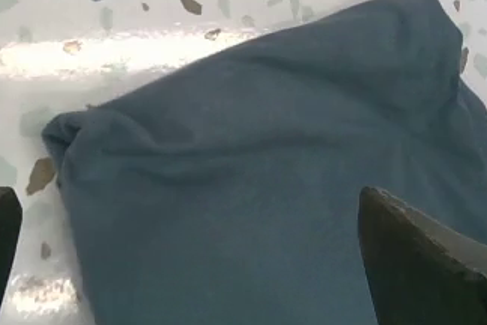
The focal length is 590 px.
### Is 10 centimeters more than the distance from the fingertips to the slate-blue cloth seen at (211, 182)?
no

